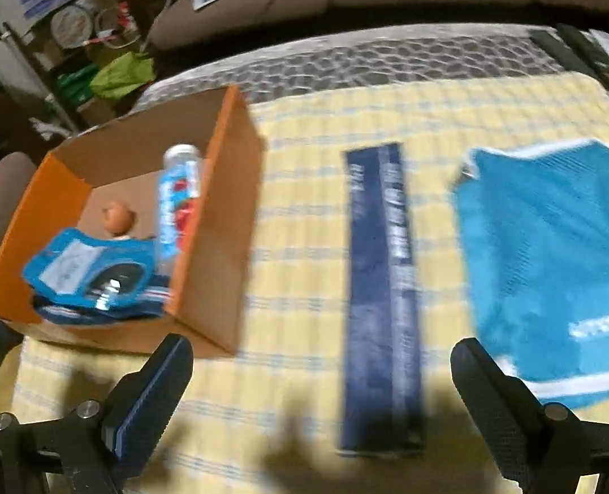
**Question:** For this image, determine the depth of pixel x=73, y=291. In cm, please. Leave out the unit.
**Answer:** 29.0

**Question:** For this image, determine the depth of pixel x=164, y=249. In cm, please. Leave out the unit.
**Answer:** 27.9

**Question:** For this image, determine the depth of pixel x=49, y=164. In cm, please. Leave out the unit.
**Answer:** 36.8

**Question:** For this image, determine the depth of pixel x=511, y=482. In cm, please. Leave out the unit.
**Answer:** 15.9

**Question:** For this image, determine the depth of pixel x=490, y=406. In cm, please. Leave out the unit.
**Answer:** 7.7

